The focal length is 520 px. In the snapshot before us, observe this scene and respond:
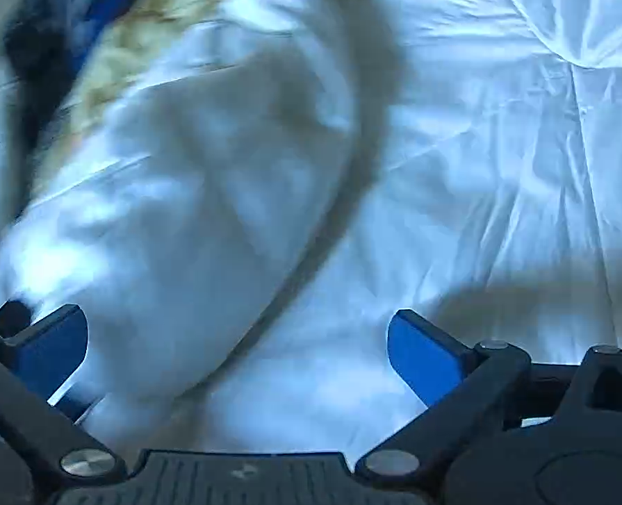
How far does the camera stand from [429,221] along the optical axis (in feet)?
0.668

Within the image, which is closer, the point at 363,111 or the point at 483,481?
the point at 483,481

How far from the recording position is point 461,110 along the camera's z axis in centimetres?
20.7

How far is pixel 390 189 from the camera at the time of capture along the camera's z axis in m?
0.223

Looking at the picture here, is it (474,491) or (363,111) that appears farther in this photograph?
(363,111)

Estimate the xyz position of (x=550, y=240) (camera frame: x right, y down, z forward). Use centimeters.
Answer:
(8.3, -0.2, 16.5)

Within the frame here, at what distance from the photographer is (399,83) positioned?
0.238m

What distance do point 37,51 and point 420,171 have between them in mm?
955

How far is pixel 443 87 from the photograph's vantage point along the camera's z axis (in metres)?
0.217

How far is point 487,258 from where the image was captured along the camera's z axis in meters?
0.179

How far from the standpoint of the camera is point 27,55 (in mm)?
880

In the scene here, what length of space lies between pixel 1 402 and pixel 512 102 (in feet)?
0.646

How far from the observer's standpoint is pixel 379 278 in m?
0.212

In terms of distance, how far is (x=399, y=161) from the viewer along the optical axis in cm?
22.5

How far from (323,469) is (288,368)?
16.8 cm

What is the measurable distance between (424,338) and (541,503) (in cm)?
6.4

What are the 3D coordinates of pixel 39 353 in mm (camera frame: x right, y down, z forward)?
(-59, 24, 101)

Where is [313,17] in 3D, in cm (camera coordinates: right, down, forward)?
(0.4, -12.7, 26.2)

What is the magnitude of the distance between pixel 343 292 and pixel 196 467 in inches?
6.57

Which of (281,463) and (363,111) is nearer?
(281,463)

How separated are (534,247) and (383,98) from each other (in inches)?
4.46
